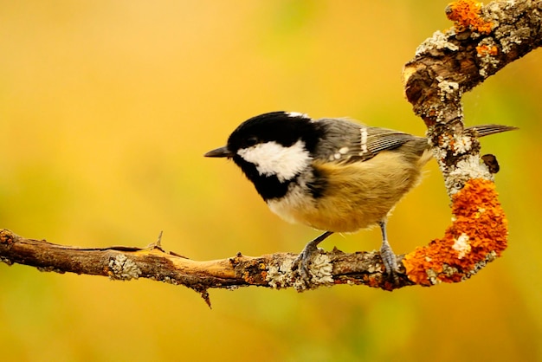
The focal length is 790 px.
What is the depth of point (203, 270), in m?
0.263
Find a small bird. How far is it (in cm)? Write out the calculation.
Location: (330, 171)
Edges: (205, 156), (509, 130)
Size in pixels = sqrt((509 - 205)^2 + (156 - 130)^2) = 305 px
Physical size: about 10.3 cm
Depth = focal length * physical size / size in pixels = 790 * 10.3 / 305 = 26.7 cm
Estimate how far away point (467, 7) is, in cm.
22.3
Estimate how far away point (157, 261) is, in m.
0.269
